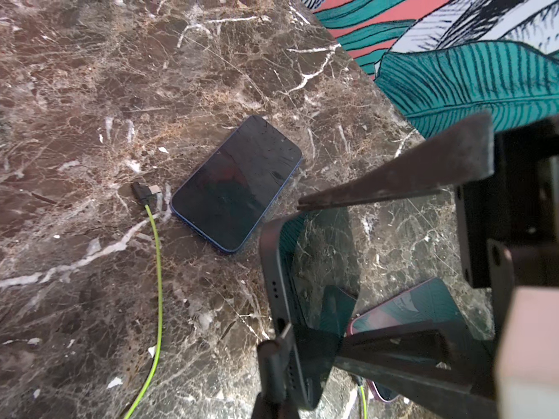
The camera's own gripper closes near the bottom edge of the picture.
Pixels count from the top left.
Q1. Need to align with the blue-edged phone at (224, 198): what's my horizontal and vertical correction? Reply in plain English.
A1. 0.046 metres to the left and 0.006 metres up, roughly.

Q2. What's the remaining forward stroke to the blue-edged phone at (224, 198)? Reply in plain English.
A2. Around 0.185 metres forward.

